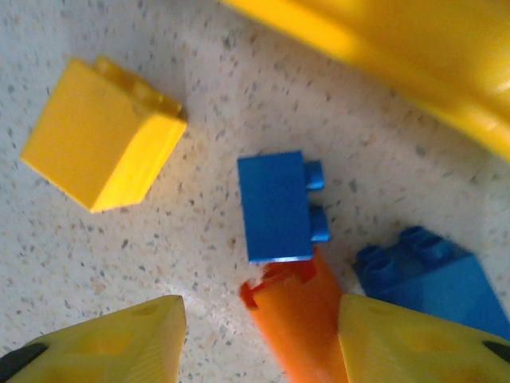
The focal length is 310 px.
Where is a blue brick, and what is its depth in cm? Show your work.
Position in the image: (275, 207)
Edge pixels: (278, 153), (290, 261)
Span in pixels = √((290 − 278)² + (261 − 153)²) = 109 px
True span ≈ 3.1 cm
Distance from the camera = focal length × true span ÷ span in pixels = 310 × 3.1 ÷ 109 = 8.8 cm
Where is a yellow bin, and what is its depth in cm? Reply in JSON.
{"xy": [382, 48], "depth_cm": 7.8}
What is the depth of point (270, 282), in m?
0.093
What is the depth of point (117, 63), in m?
0.126
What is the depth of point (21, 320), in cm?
14.5
